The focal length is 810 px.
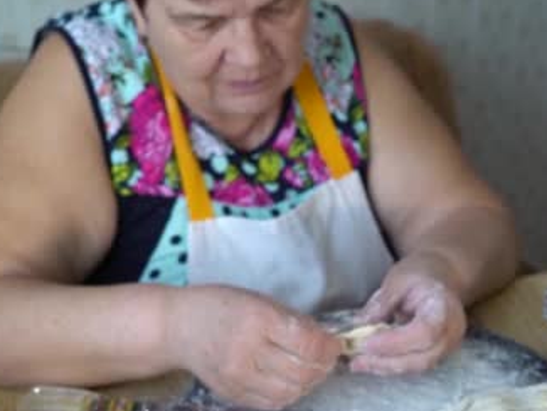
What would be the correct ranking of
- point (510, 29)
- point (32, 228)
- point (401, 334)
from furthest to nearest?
point (510, 29), point (32, 228), point (401, 334)

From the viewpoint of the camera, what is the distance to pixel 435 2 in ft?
6.87

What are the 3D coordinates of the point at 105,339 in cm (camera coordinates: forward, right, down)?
(97, -19, 16)

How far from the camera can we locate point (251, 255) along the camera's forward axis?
122 centimetres

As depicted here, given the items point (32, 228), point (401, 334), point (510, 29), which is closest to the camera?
point (401, 334)

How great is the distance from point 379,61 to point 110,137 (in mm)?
486

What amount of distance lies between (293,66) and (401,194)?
0.29 m

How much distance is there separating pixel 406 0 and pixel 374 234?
960mm

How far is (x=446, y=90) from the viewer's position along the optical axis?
177cm

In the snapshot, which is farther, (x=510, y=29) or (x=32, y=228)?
(x=510, y=29)

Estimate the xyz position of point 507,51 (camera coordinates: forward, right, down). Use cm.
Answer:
(224, 66, -44)

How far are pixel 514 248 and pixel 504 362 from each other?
0.94ft

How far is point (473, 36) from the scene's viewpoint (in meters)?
2.18

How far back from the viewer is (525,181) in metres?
2.43

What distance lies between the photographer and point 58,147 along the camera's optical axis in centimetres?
114

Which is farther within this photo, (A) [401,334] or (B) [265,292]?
(B) [265,292]

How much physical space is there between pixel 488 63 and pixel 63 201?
1.47 meters

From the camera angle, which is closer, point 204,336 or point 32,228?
point 204,336

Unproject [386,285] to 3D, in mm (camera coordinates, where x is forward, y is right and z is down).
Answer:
(1034, 145, 103)

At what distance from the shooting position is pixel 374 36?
1750 millimetres

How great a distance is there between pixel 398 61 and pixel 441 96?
0.13 meters

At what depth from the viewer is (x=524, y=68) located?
2.28m

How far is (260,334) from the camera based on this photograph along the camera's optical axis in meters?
0.86
